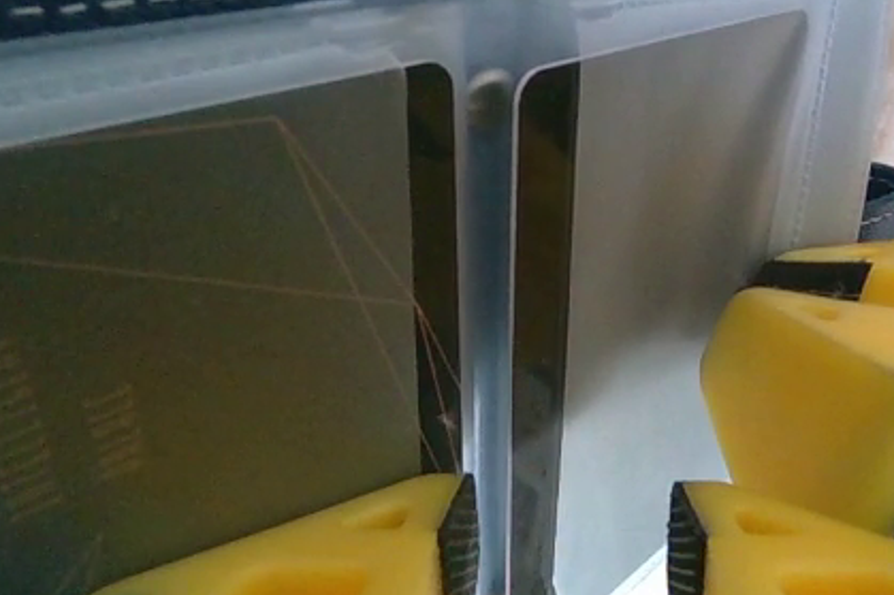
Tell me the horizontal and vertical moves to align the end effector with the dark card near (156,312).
Left by 0.031 m and up by 0.038 m
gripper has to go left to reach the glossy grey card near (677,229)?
No
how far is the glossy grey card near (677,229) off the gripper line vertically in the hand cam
Up by 0.023 m
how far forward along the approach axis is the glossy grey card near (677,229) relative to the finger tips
0.026 m
